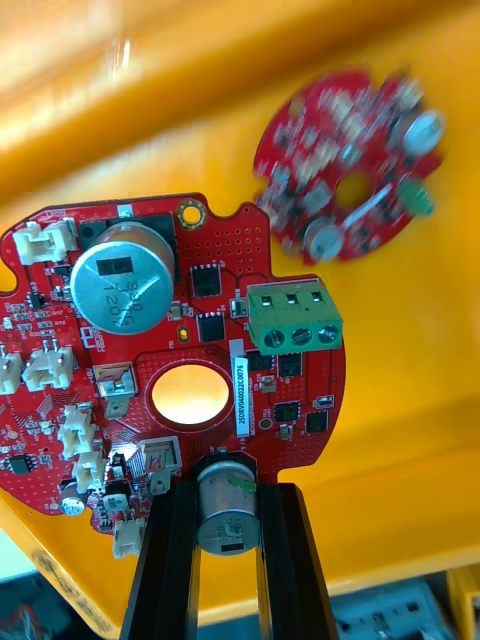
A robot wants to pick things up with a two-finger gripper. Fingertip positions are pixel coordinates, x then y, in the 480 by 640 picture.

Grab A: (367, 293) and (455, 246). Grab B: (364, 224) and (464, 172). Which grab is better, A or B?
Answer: B

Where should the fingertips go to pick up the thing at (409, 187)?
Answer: [[383, 212], [442, 179]]

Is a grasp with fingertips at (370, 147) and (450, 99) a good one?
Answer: Yes

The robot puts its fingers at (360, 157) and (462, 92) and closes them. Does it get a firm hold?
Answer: Yes

